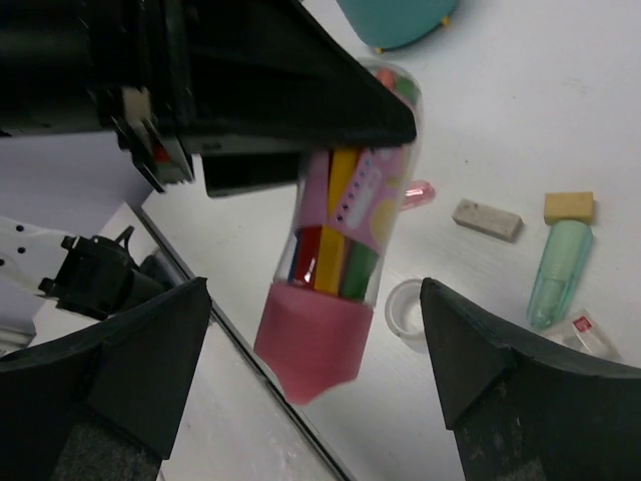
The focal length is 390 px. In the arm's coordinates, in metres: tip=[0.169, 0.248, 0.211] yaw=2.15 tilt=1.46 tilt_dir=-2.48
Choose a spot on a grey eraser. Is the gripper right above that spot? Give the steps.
Grey eraser: pixel (502, 224)
Spot straight below the gripper: (313, 288)
Gap right in the picture ≈ 0.053 m
Gap up in the picture ≈ 0.117 m
Picture right, in the arm's axes = (cos(yaw), sin(yaw)) = (cos(2.15), sin(2.15)) = (-0.547, 0.837)
Picture up, in the arm's axes = (-sin(yaw), cos(yaw)) = (-0.837, -0.547)
Move = gap right × picture right + gap up × picture up = 0.053 × (-0.547, 0.837) + 0.117 × (-0.837, -0.547) = (-0.127, -0.020) m
Target = tip + move = (0.169, 0.248) + (-0.127, -0.020) = (0.042, 0.228) m
Length of the move = √((-0.127)² + (-0.020)²) = 0.129 m
Lined up (within 0.02 m)? 0.129 ≥ 0.02, so no
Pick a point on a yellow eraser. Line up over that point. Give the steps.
Yellow eraser: pixel (564, 205)
Spot straight below the gripper: (313, 288)
Gap right in the picture ≈ 0.099 m
Gap up in the picture ≈ 0.117 m
Picture right, in the arm's axes = (cos(yaw), sin(yaw)) = (cos(2.15), sin(2.15)) = (-0.547, 0.837)
Picture up, in the arm's axes = (-sin(yaw), cos(yaw)) = (-0.837, -0.547)
Move = gap right × picture right + gap up × picture up = 0.099 × (-0.547, 0.837) + 0.117 × (-0.837, -0.547) = (-0.152, 0.019) m
Target = tip + move = (0.169, 0.248) + (-0.152, 0.019) = (0.017, 0.267) m
Length of the move = √((-0.152)² + 0.019²) = 0.153 m
Lined up before the move (within 0.02 m)? 0.153 ≥ 0.02, so no
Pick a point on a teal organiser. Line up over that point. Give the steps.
Teal organiser: pixel (386, 24)
Spot straight below the gripper: (313, 288)
Gap right in the picture ≈ -0.007 m (measured parallel to the ground, though from here the point appears right of the landing spot)
Gap up in the picture ≈ 0.393 m
Picture right, in the arm's axes = (cos(yaw), sin(yaw)) = (cos(2.15), sin(2.15)) = (-0.547, 0.837)
Picture up, in the arm's axes = (-sin(yaw), cos(yaw)) = (-0.837, -0.547)
Move = gap right × picture right + gap up × picture up = -0.007 × (-0.547, 0.837) + 0.393 × (-0.837, -0.547) = (-0.325, -0.221) m
Target = tip + move = (0.169, 0.248) + (-0.325, -0.221) = (-0.156, 0.027) m
Length of the move = √((-0.325)² + (-0.221)²) = 0.393 m
Lined up before the move (within 0.02 m)? 0.393 ≥ 0.02, so no
